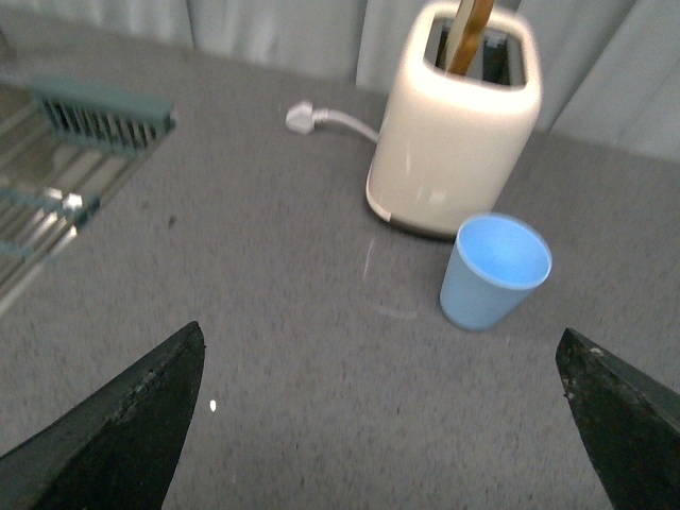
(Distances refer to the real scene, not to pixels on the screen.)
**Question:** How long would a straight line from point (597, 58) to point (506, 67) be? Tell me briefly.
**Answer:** About 256 mm apart.

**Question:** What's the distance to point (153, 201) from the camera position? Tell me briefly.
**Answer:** Somewhere near 450 mm.

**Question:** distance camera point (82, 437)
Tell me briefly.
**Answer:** About 64 mm from the camera.

